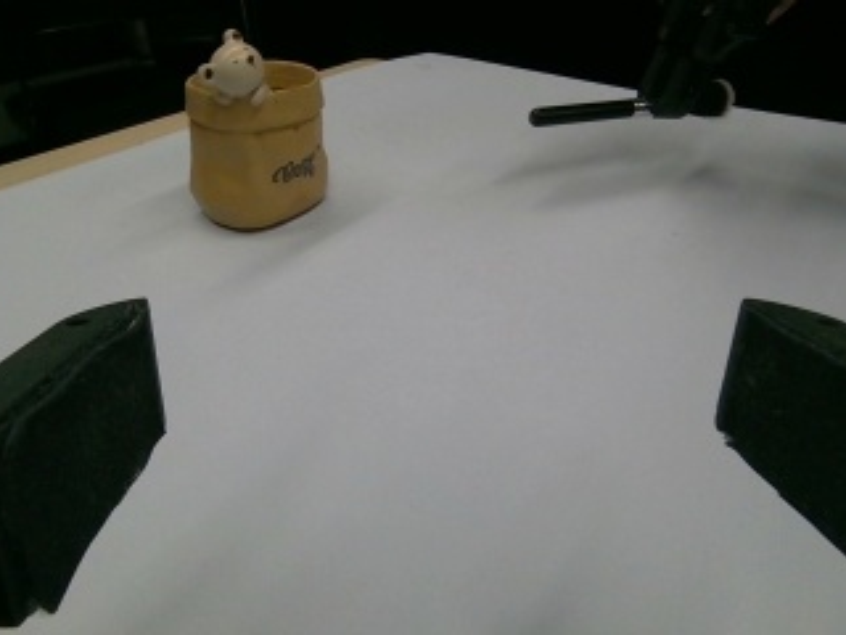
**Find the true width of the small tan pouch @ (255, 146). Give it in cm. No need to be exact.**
7

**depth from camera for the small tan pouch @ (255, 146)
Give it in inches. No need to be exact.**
12

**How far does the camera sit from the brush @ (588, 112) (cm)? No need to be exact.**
37

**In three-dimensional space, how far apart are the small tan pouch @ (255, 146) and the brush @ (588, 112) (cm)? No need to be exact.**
21

